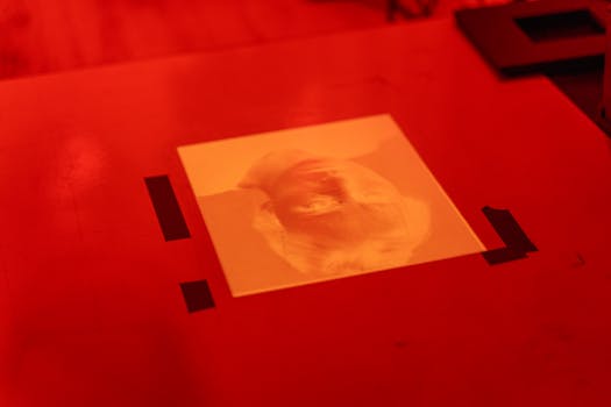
distance from the orange glowing rectangle seen at <322, 204> to the black tape corner marker seen at <167, 208>	0.14 m
the orange glowing rectangle longest dimension	0.24 m
the black tape corner marker seen at <167, 208> width estimate	0.02 m
